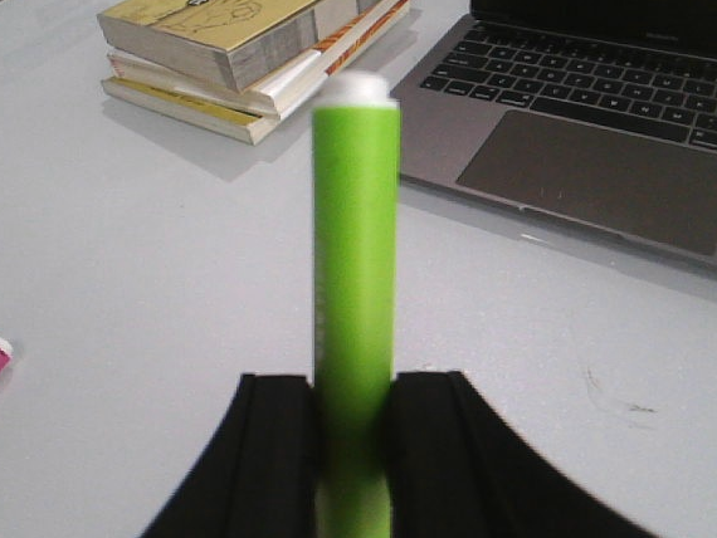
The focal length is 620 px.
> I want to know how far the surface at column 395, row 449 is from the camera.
Approx. 9.5 centimeters.
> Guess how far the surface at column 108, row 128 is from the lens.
Approx. 45.4 centimeters.
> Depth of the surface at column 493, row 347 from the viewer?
Approx. 29.4 centimeters.
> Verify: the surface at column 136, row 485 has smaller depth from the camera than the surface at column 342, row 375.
No.
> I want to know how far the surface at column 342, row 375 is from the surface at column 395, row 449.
Approx. 1.6 centimeters.
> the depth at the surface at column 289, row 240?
Approx. 35.6 centimeters.
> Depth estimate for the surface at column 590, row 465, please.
Approx. 25.3 centimeters.
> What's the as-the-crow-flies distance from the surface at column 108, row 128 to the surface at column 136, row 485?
Approx. 28.8 centimeters.
